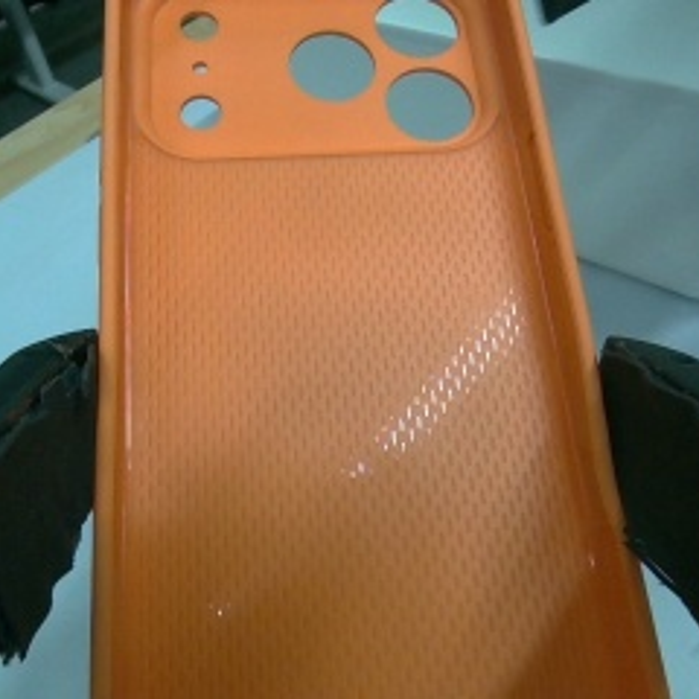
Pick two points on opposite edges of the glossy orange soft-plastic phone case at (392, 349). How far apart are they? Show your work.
Physical span ≈ 6.9 cm
Edge pixels: (103, 349), (592, 349)
Span in pixels = 592 - 103 = 489 px
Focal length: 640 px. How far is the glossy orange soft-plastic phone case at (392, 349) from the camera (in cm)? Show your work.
Distance from the camera = focal length · physical span / span in pixels = 640 · 6.9 / 489 = 9.0 cm
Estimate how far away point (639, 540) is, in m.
0.08
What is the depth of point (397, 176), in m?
0.10
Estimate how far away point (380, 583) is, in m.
0.09
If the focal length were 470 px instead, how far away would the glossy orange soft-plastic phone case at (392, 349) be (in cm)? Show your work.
Distance from the camera = focal length · physical span / span in pixels = 470 · 6.9 / 489 = 6.6 cm
